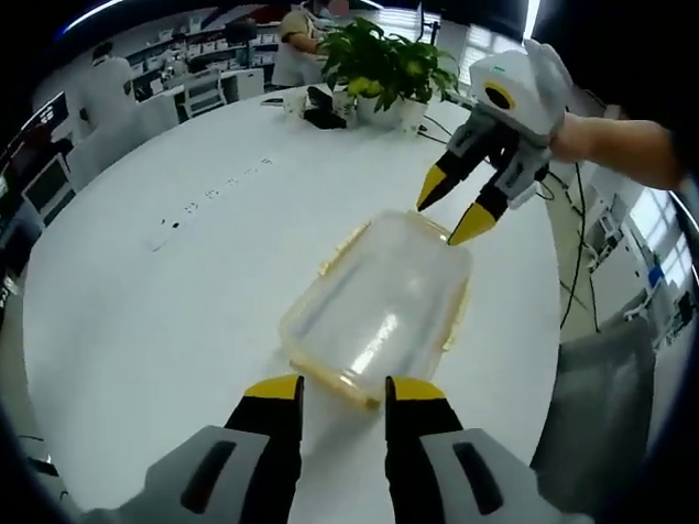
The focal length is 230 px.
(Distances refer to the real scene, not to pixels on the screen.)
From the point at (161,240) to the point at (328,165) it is 0.313 metres.
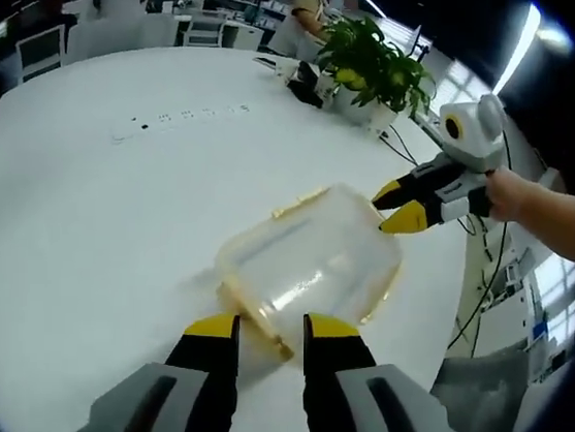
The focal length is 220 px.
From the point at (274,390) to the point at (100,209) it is 0.250 metres.
